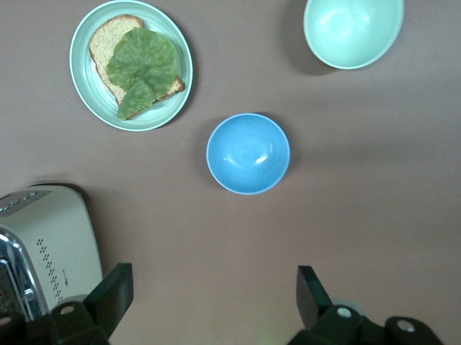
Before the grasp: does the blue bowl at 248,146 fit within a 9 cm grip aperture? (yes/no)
No
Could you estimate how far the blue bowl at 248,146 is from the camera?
Around 0.493 m
